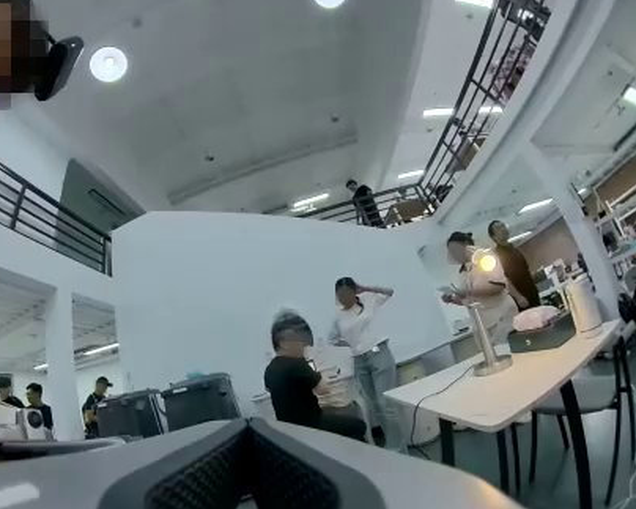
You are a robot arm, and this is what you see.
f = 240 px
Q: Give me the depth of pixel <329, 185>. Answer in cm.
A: About 815.6 centimeters.
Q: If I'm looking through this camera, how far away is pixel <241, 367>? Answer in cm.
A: About 225.3 centimeters.
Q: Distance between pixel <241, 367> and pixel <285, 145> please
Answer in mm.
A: About 5713 millimeters.
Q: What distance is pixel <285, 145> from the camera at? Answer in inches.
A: About 245.3 inches.
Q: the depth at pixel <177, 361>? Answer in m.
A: About 2.205 meters.
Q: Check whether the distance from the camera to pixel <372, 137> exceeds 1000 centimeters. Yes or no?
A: No.
